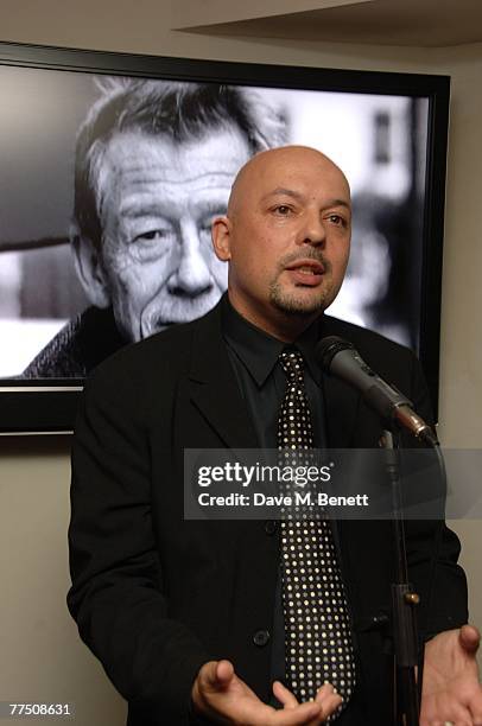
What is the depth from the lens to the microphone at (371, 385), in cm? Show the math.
Edge pixels: (321, 340), (437, 446)
Real size parallel to the image plane ≈ 19.7 cm
Apparent size = √((437 - 321)² + (446 - 340)²) = 157 px
Focal length ≈ 940 px
Depth = focal length · real size / apparent size = 940 · 19.7 / 157 = 117.9 cm
